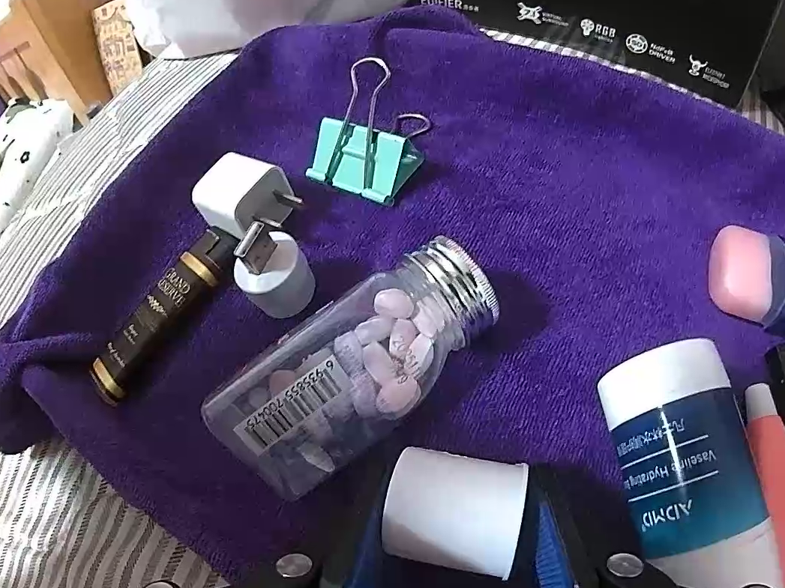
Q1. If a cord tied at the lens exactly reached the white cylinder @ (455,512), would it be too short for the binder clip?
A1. Yes.

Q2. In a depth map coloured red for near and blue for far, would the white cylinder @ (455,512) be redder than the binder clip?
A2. Yes.

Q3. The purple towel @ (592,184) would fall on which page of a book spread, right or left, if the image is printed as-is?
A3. Right.

